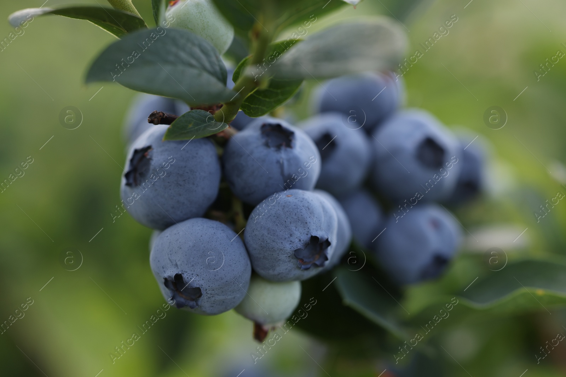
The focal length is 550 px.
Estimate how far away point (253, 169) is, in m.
0.086
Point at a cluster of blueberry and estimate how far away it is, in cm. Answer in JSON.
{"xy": [299, 197], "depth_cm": 8.5}
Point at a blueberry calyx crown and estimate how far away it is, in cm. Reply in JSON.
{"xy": [137, 165], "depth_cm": 8.8}
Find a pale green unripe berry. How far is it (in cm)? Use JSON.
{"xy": [269, 300], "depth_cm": 8.8}
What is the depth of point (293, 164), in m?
0.088
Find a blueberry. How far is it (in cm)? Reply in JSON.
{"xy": [169, 179], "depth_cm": 8.4}
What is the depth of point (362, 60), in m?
0.067
